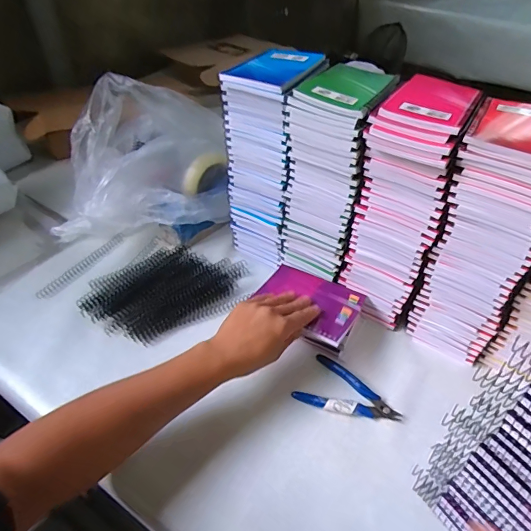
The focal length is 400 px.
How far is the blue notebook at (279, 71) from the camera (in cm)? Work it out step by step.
Opposite edges: (218, 78), (325, 57)
Real size parallel to the image plane ≈ 13.4 cm
Apparent size = sqrt((325 - 218)^2 + (78 - 57)^2) = 109 px
Depth = focal length * real size / apparent size = 400 * 13.4 / 109 = 49.2 cm
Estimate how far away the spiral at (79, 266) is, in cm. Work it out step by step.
Opposite edges: (38, 298), (125, 236)
Real size parallel to the image plane ≈ 16.6 cm
Apparent size = sqrt((125 - 38)^2 + (298 - 236)^2) = 107 px
Depth = focal length * real size / apparent size = 400 * 16.6 / 107 = 62.1 cm
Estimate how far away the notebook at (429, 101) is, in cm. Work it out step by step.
Opposite edges: (382, 103), (464, 125)
Real size parallel to the image plane ≈ 9.2 cm
Apparent size = sqrt((464 - 382)^2 + (125 - 103)^2) = 85 px
Depth = focal length * real size / apparent size = 400 * 9.2 / 85 = 43.3 cm
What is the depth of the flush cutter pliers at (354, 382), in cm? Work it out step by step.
Opposite edges: (316, 359), (401, 414)
Real size parallel to the image plane ≈ 12.0 cm
Apparent size = sqrt((401 - 316)^2 + (414 - 359)^2) = 101 px
Depth = focal length * real size / apparent size = 400 * 12.0 / 101 = 47.5 cm
